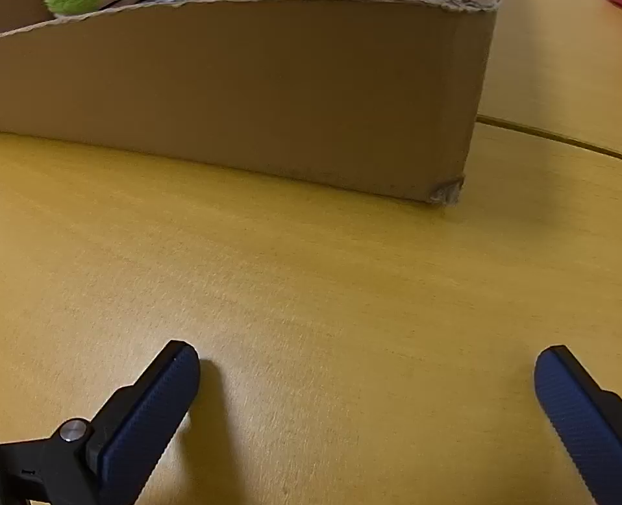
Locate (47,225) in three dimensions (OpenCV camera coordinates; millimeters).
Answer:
(-129, -11, 163)

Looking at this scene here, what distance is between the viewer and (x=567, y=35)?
0.22m

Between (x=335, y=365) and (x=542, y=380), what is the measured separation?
6.1cm

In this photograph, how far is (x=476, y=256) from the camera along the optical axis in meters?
0.13

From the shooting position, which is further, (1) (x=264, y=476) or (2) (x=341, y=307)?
(2) (x=341, y=307)

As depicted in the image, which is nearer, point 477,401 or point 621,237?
point 477,401

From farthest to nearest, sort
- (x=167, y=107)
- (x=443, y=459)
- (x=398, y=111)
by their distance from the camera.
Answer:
(x=167, y=107), (x=398, y=111), (x=443, y=459)

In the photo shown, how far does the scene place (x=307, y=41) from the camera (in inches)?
4.14

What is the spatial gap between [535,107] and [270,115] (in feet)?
0.45

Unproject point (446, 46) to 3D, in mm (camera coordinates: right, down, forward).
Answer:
(35, -56, 94)

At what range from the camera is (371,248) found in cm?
13.8

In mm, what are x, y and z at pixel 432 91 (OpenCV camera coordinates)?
(35, -47, 107)

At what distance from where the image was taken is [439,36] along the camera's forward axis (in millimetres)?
92

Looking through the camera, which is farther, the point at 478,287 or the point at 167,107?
the point at 167,107

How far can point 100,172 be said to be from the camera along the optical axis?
7.01 inches

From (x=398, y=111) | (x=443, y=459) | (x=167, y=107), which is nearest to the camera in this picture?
(x=443, y=459)

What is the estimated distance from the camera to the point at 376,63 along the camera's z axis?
0.10 m

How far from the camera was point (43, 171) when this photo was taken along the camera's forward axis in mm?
187

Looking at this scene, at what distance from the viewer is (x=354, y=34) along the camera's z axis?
98mm

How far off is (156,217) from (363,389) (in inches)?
4.15

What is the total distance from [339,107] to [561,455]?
12.9 cm

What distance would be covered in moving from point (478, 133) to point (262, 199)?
101 millimetres

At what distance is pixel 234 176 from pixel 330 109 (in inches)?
2.26
